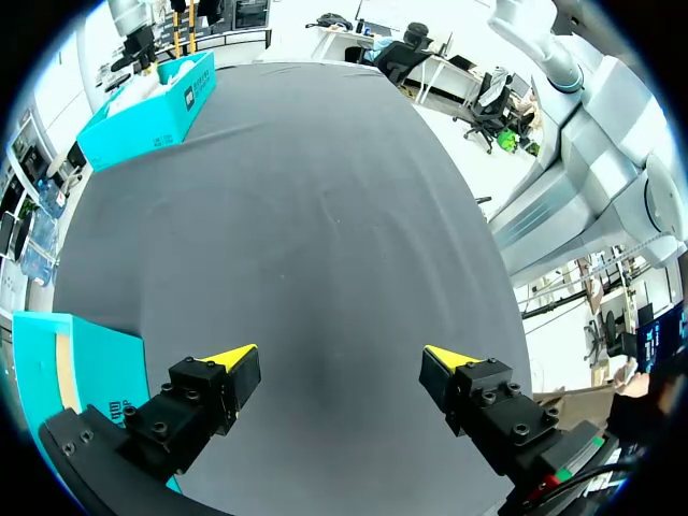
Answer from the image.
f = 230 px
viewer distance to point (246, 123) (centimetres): 40.9
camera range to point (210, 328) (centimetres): 24.3
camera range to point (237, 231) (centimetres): 30.3
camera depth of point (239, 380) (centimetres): 8.1
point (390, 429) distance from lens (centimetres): 23.7
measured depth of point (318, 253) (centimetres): 31.7
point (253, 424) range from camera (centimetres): 20.8
